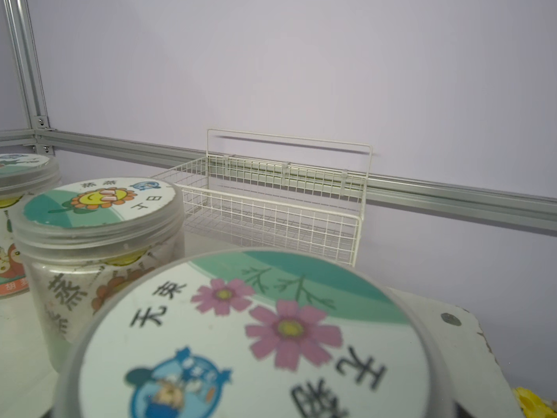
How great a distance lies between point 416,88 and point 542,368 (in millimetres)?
402

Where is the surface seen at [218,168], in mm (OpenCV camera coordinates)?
(-110, -68, 461)

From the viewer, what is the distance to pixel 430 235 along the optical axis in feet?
1.334

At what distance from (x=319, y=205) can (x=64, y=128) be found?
0.622 meters

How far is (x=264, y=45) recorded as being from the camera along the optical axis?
0.387 m

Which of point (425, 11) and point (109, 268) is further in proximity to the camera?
point (425, 11)

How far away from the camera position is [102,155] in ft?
1.834

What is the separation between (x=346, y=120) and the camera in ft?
1.272

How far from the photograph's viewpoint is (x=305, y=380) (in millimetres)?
50

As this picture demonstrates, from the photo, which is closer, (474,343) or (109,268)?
(109,268)

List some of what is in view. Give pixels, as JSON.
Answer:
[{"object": "pink-flower lid", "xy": [246, 349]}]

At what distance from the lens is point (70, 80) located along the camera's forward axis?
20.75 inches

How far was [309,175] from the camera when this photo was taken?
0.415m

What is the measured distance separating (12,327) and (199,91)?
1.274 feet

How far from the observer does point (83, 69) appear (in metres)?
0.507

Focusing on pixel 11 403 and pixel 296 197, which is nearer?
pixel 11 403

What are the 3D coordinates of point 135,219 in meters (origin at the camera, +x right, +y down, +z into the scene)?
(-0.070, 0.005, 0.121)

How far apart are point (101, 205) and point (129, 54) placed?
1.527ft
